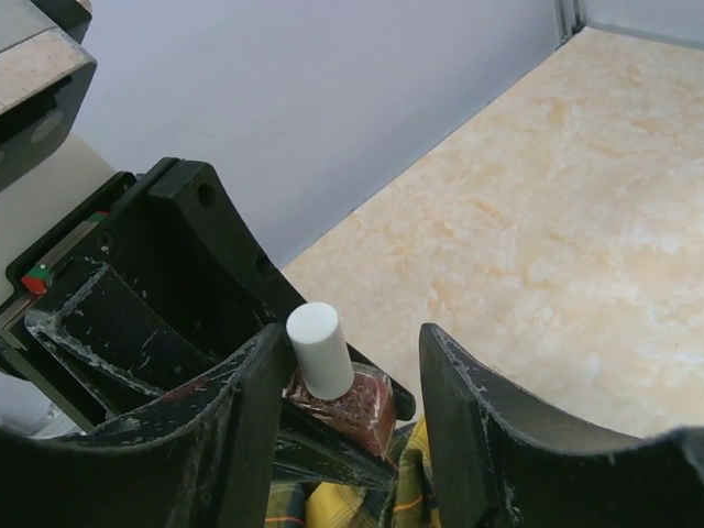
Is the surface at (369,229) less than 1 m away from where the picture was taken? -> Yes.
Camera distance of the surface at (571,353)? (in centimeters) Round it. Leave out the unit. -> 41
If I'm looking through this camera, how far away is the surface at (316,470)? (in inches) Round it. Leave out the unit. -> 6
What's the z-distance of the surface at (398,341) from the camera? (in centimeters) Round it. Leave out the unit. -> 50
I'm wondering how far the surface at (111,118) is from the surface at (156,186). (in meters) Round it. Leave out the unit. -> 0.45
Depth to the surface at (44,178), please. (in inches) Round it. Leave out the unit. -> 5
